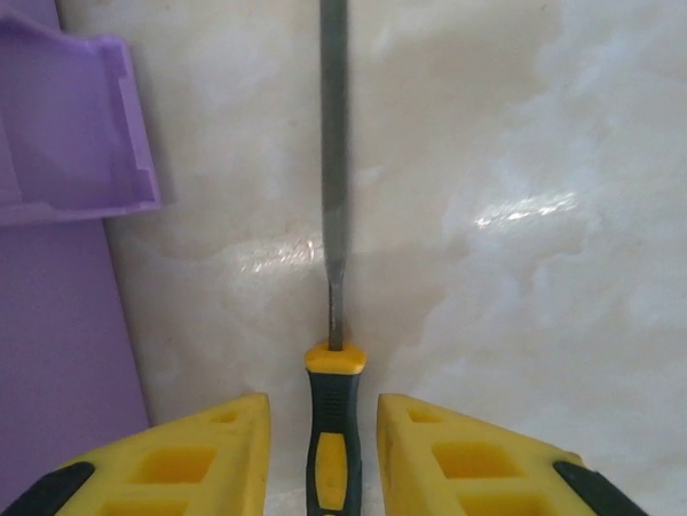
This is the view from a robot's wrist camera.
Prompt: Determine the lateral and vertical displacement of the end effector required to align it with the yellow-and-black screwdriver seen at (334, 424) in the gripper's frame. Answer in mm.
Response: Right by 3 millimetres / down by 26 millimetres.

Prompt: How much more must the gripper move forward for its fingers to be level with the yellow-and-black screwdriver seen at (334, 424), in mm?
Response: 21 millimetres.

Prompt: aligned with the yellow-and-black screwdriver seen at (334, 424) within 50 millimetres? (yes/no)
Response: yes

